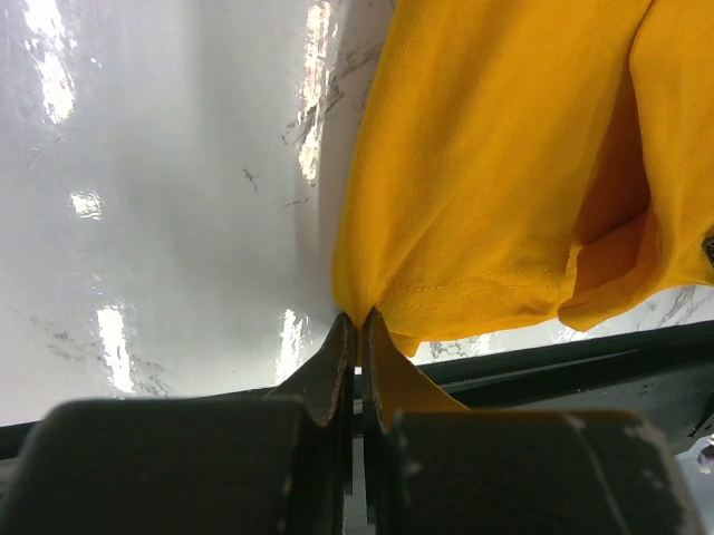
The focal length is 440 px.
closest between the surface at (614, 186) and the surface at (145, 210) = the surface at (145, 210)
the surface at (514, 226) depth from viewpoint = 146 mm
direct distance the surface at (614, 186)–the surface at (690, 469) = 397 mm
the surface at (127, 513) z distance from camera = 29 mm
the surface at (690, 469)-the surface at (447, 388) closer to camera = the surface at (447, 388)
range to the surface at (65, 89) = 87 mm
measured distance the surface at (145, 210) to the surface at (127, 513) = 91 mm
